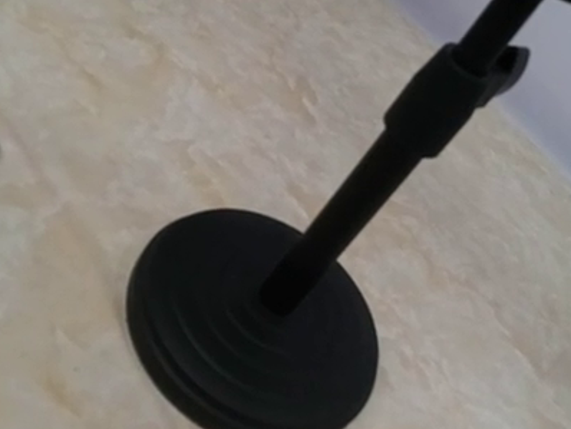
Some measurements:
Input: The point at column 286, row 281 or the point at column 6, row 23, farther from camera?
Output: The point at column 6, row 23.
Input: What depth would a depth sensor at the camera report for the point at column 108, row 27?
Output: 402 millimetres.
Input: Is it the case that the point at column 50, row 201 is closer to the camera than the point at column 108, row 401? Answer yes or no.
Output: No.
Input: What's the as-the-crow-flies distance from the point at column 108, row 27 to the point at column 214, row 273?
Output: 184 millimetres.
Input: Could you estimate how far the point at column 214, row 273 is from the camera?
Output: 294 millimetres.
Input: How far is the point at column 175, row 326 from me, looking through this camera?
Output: 271 millimetres.
